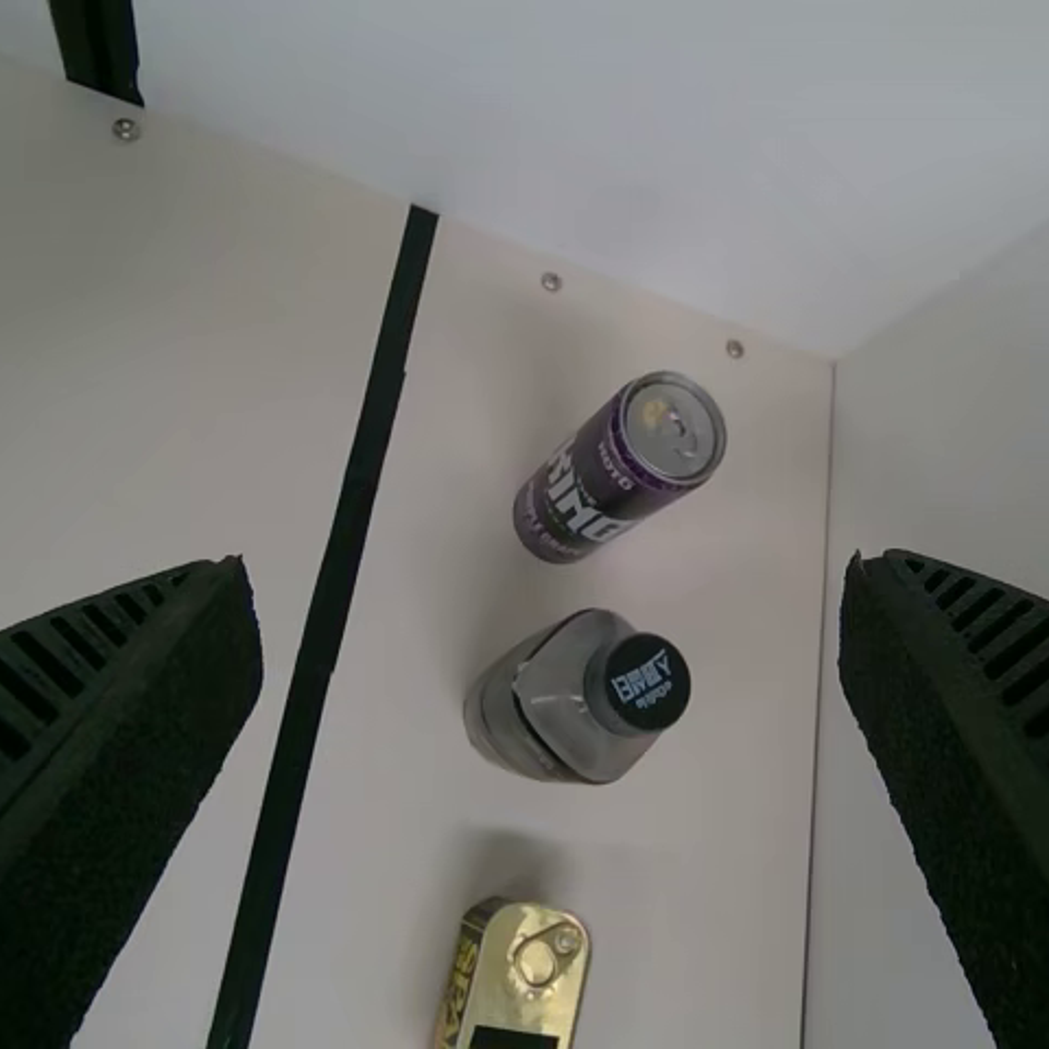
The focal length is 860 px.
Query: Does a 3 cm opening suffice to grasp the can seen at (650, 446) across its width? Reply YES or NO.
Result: NO
